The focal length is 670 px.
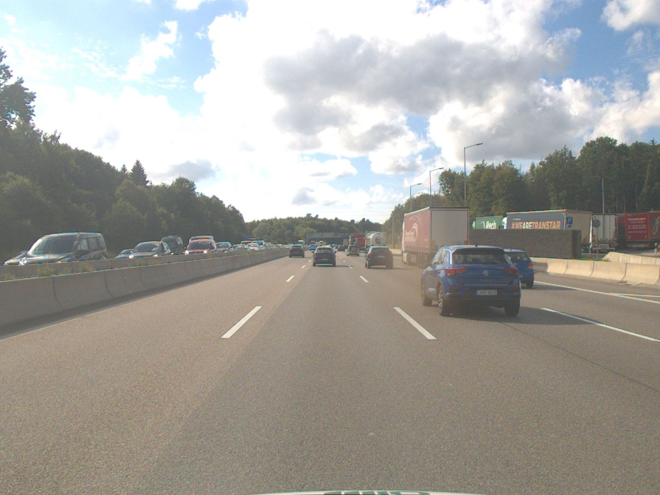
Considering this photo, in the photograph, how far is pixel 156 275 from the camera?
950 inches

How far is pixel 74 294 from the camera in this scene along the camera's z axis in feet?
53.3

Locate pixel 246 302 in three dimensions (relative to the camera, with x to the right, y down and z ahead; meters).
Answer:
(-2.30, 1.43, 18.37)

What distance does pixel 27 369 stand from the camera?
8350 millimetres

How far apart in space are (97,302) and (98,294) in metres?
0.54

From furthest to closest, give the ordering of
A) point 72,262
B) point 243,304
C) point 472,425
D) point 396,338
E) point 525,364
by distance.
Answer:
point 72,262 > point 243,304 > point 396,338 > point 525,364 > point 472,425

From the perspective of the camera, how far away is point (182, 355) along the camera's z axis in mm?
9430

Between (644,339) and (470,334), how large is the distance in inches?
113

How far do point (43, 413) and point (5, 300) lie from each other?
24.6 ft

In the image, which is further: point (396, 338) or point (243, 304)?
point (243, 304)

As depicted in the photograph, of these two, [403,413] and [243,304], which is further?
[243,304]

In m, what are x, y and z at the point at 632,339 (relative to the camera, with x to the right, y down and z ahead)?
(5.05, 1.47, 11.01)

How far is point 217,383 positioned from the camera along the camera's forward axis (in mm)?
7487

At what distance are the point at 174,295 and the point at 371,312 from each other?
7.68 meters

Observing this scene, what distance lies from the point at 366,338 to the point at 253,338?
1.91 m

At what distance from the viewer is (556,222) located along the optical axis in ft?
204

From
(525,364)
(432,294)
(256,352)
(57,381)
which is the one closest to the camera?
(57,381)

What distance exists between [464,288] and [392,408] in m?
7.10

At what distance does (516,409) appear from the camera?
20.6 ft

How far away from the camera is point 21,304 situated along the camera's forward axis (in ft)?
44.2

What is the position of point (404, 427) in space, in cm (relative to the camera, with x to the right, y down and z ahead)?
(62, 144, 559)

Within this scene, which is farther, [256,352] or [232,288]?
[232,288]

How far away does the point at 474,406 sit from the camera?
6.45 metres
